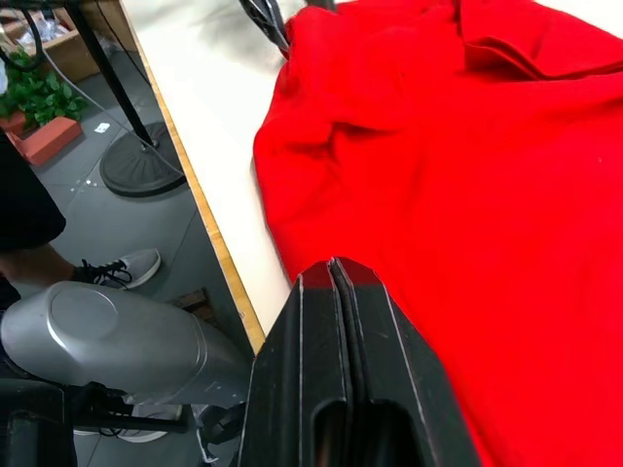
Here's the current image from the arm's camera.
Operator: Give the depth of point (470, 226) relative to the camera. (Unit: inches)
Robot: 6.7in
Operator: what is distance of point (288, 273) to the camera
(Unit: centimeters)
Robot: 16.8cm
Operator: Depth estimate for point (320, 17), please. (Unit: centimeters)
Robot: 25.8cm
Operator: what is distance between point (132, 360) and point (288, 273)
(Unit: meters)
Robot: 0.238m
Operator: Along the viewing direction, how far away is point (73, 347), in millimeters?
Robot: 298mm
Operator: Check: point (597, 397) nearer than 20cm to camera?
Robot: yes
